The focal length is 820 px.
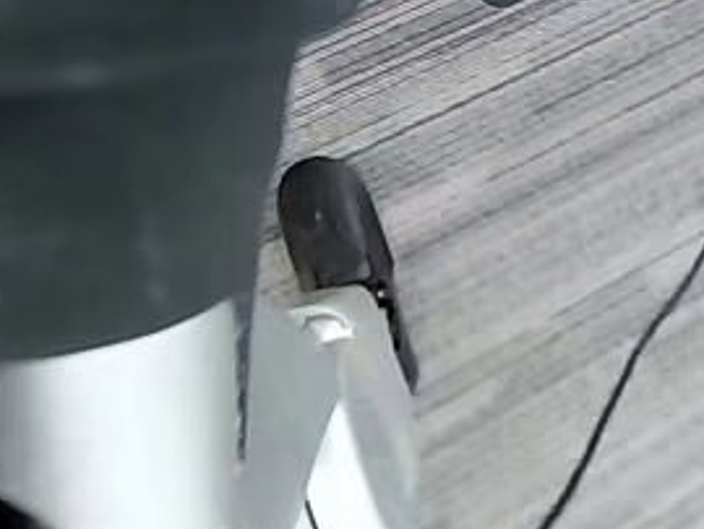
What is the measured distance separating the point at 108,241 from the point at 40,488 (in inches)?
2.87

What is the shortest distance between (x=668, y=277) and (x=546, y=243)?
0.330ft

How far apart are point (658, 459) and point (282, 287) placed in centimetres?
30.8

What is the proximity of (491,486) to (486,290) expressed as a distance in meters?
0.140

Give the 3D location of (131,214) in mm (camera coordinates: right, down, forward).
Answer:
(-18, -4, 71)

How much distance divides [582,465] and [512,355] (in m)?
0.096

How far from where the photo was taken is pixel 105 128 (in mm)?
63

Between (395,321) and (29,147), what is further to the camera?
(395,321)

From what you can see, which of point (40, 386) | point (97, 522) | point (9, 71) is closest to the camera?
point (9, 71)

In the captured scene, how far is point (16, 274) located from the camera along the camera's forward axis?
0.072m

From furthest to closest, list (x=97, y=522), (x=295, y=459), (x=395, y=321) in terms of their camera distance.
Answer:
(x=395, y=321)
(x=295, y=459)
(x=97, y=522)

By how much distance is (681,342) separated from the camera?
61.5 cm

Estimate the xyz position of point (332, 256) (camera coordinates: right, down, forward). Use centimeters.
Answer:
(-1.3, -0.6, 56.5)

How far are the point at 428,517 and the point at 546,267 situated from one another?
0.198 meters

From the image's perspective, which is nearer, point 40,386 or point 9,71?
point 9,71

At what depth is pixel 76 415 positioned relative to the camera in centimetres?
12.3

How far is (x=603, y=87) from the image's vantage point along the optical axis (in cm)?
61.4

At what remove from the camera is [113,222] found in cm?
7.1

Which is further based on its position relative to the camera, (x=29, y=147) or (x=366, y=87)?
(x=366, y=87)

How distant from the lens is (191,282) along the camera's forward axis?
8.3 cm

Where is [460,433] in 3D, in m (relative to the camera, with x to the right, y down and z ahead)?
(0.079, 0.122, 0.612)

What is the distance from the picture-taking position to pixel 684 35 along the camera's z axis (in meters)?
0.615

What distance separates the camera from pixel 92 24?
2.15 inches
